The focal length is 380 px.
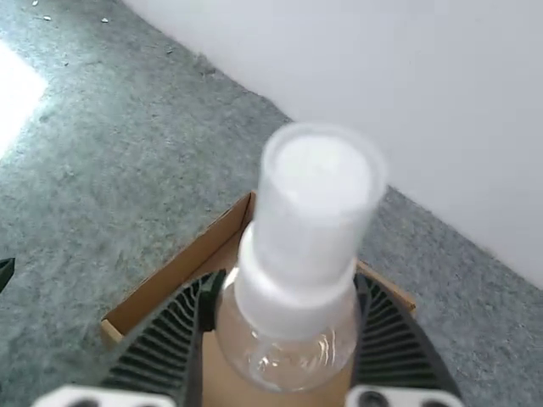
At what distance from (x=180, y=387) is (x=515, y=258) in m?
0.54

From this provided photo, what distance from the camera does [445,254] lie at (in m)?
0.49

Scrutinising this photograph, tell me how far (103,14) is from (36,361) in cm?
58.7

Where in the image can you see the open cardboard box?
(178,280)

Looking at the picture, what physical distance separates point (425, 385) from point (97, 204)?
37.4 cm

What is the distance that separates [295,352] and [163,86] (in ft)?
1.73

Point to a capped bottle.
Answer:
(310, 212)

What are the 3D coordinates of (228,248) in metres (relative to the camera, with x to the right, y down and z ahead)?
(-0.052, 0.045, 0.392)

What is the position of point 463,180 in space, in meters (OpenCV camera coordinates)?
(0.239, -0.031, 0.498)

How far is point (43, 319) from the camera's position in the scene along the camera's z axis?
0.973 feet

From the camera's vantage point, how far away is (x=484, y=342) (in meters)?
0.43

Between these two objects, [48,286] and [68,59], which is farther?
[68,59]

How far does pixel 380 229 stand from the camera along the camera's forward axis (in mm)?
494

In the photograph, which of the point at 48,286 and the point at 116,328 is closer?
the point at 116,328

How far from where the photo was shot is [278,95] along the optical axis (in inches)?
23.93

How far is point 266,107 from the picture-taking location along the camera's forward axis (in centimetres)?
59.6

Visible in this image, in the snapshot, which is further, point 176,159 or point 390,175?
point 390,175

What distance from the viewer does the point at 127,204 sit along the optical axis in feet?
1.31

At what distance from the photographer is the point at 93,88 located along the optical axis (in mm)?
514
